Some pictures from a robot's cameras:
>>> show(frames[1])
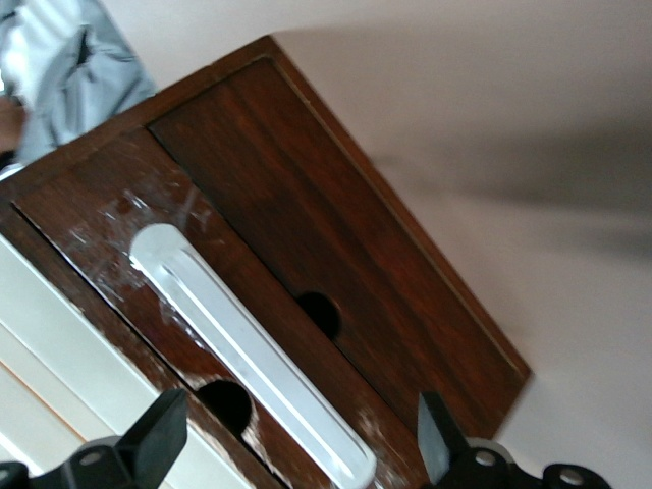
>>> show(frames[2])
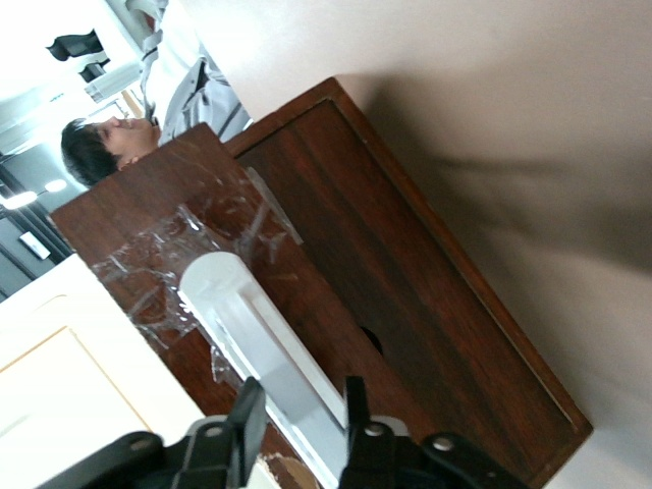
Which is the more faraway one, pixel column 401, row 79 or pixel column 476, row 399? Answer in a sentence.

For pixel column 401, row 79 versus pixel column 476, row 399, the deeper object is pixel column 476, row 399.

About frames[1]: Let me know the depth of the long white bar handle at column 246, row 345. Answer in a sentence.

The range from the camera to the long white bar handle at column 246, row 345 is 9.4 inches.

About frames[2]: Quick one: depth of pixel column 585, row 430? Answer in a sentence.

Pixel column 585, row 430 lies at roughly 12.8 inches from the camera.

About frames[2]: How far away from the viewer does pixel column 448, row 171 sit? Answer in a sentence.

Pixel column 448, row 171 has a depth from the camera of 11.0 inches.

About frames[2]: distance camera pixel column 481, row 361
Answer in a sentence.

The depth of pixel column 481, row 361 is 12.8 inches.

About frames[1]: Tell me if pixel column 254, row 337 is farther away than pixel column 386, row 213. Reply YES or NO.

NO

